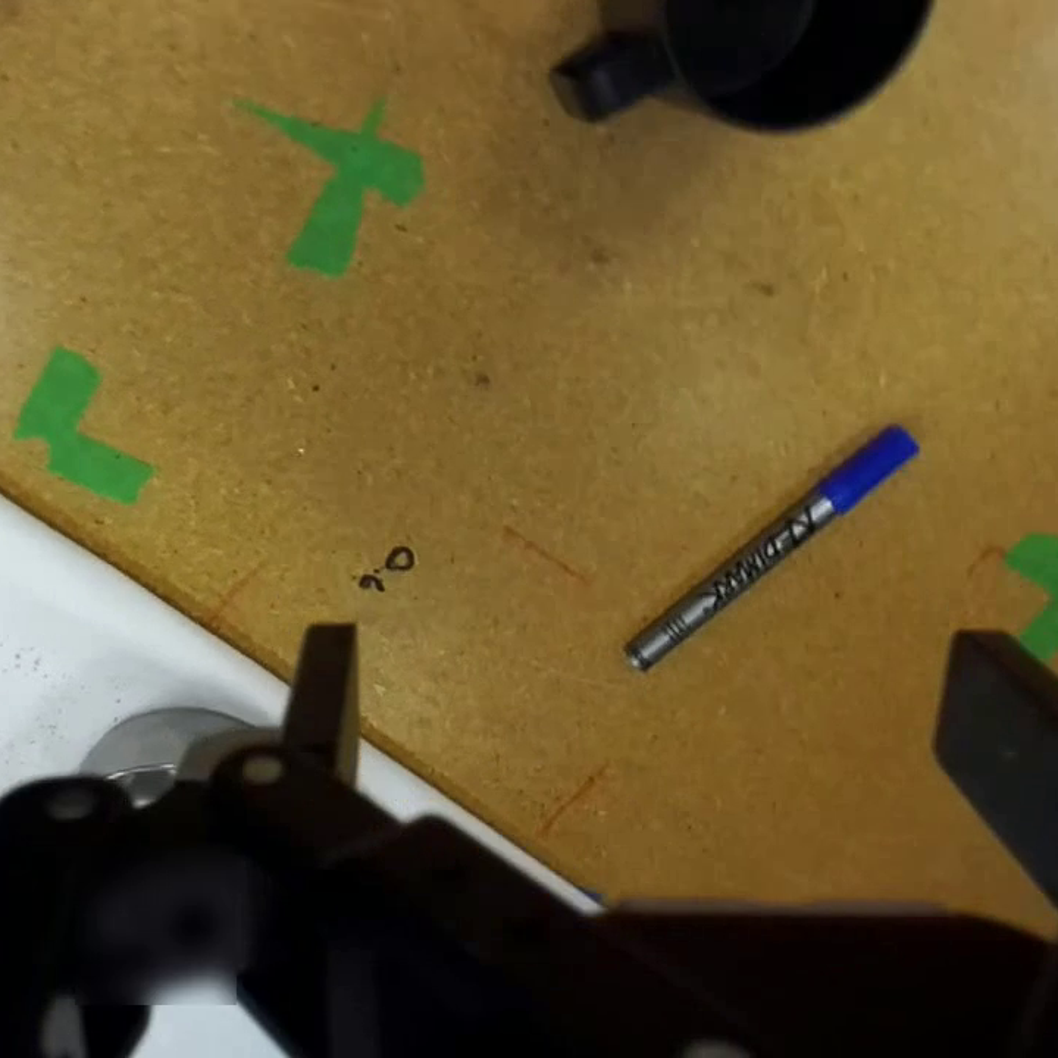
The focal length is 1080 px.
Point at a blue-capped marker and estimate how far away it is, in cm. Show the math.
Pixel: (889, 450)
Opposite edges: (632, 664), (908, 434)
Size in pixels = sqrt((908 - 632)^2 + (664 - 434)^2) = 359 px
Physical size ≈ 16.1 cm
Distance from the camera = focal length * physical size / size in pixels = 1080 * 16.1 / 359 = 48.4 cm
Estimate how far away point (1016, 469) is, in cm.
49.7
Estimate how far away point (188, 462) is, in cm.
46.7
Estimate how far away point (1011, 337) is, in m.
0.472
